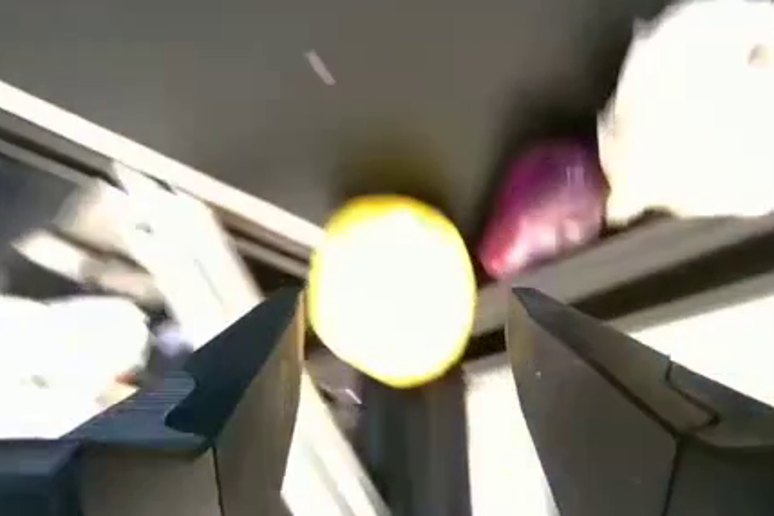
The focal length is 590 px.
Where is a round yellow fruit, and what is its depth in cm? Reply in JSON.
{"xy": [393, 279], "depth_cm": 18.3}
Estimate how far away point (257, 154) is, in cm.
18.6
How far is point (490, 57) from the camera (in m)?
0.15
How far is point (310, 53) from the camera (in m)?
0.15
